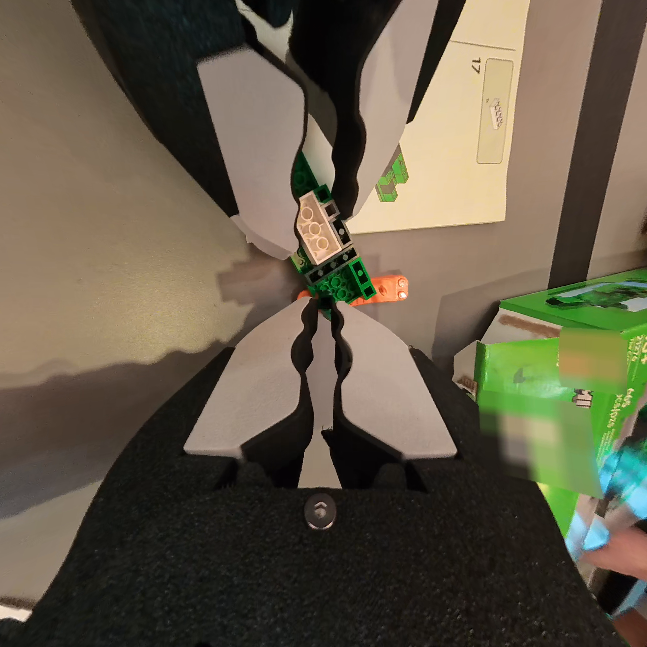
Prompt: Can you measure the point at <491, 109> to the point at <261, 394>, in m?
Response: 0.216 metres

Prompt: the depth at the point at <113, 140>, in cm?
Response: 12.0 centimetres

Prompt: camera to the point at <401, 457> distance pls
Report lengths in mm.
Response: 62 millimetres

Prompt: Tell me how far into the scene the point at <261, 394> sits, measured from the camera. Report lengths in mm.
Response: 77 millimetres

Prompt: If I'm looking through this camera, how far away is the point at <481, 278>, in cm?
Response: 20.8 centimetres

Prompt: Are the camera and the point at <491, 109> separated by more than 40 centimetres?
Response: No

